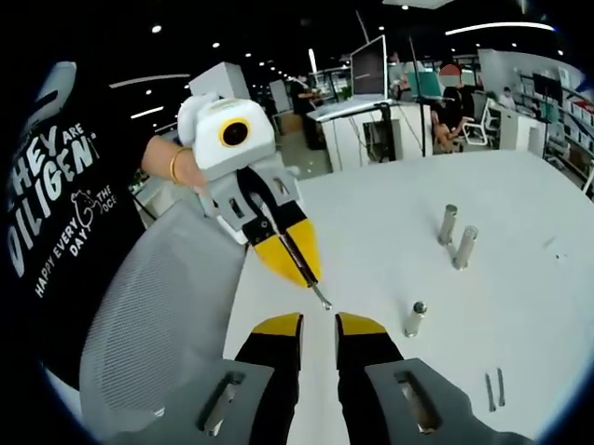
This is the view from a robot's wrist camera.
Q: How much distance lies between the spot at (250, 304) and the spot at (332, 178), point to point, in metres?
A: 0.399 m
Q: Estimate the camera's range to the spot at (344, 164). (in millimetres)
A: 1954 mm
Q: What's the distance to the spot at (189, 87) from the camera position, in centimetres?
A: 317.6 cm
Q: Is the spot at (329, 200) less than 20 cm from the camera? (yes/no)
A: no
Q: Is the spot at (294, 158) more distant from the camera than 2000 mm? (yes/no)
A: yes
